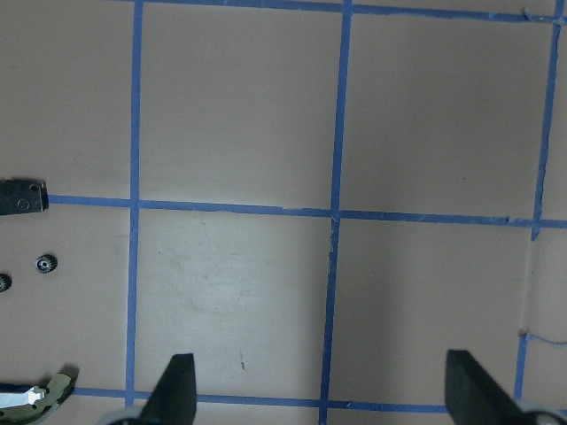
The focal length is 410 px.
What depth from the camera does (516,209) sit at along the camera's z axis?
1.616 ft

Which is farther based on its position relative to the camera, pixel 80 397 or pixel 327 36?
pixel 80 397

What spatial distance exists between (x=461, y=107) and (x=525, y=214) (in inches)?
5.96

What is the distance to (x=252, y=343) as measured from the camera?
1.658 feet

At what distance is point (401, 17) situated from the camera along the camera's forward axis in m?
0.474

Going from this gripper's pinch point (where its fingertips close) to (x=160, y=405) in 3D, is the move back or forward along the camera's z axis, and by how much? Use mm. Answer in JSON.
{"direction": "back", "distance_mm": 48}

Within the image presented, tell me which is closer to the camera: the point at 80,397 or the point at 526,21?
the point at 526,21

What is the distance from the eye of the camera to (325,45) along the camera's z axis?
1.562ft

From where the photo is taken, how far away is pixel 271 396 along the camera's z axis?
51.1 centimetres

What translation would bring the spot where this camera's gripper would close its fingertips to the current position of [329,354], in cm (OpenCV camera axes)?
(4.0, 11.8, 34.6)

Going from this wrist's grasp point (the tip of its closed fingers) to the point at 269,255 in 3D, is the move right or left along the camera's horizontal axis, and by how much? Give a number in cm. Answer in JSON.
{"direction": "left", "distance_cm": 3.3}

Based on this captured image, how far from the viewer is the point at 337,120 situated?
48.4 cm

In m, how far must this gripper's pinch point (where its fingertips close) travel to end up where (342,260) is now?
0.342

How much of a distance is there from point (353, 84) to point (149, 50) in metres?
0.242

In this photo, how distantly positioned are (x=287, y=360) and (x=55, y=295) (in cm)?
29.5

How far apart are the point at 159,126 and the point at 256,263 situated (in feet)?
0.654

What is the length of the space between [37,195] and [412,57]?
1.533ft

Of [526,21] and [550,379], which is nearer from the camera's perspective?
[526,21]

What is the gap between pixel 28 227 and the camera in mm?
492

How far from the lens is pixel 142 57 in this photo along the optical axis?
47.7 cm

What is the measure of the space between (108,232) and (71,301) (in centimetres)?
9.8

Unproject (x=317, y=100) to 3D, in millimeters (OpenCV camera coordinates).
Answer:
(35, -131, 481)

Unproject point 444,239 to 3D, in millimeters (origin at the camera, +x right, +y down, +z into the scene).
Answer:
(190, 34, 495)

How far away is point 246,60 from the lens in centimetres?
47.7

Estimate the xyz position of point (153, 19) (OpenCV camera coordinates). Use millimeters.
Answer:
(-155, -222, 473)
